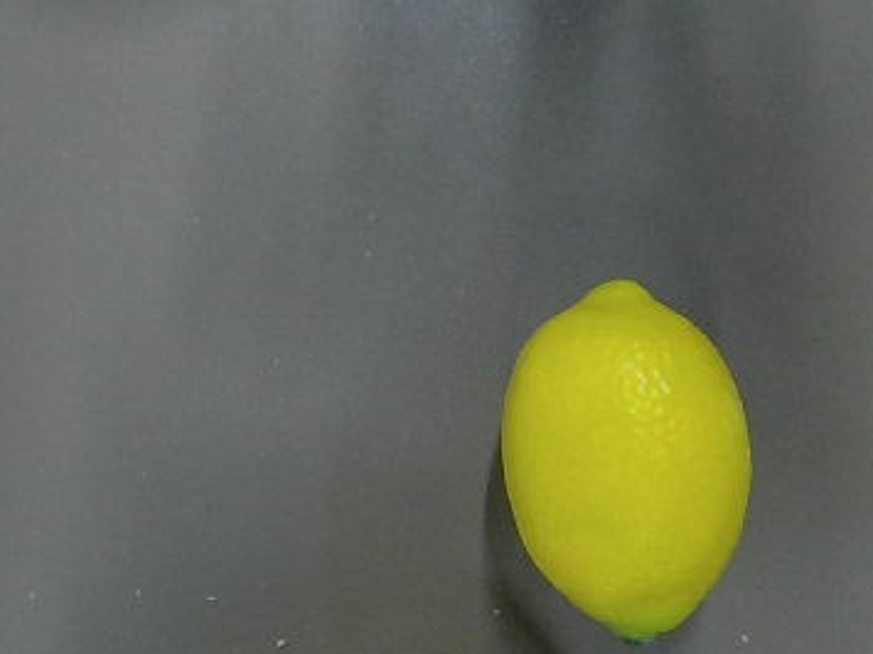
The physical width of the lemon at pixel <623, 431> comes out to 7.3 centimetres.
